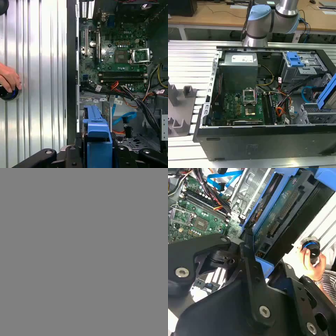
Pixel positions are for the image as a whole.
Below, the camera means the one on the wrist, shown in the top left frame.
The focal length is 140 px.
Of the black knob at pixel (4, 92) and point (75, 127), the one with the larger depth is the black knob at pixel (4, 92).
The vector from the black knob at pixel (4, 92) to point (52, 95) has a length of 0.15 m.
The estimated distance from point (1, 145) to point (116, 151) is 0.51 m.
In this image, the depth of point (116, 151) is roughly 0.11 m.
